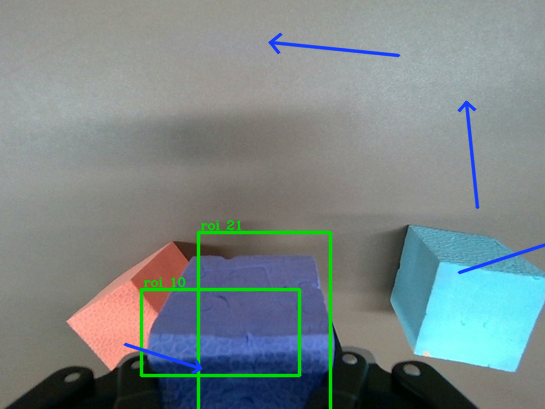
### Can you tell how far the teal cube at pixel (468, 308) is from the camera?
about 0.176 m

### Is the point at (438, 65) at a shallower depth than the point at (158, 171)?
yep

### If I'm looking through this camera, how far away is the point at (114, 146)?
about 0.231 m

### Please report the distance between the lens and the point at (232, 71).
about 0.208 m

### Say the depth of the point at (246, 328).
about 0.104 m

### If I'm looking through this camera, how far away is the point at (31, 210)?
about 0.255 m

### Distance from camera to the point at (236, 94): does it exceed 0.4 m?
nope

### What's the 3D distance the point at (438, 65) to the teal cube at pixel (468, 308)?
about 0.140 m

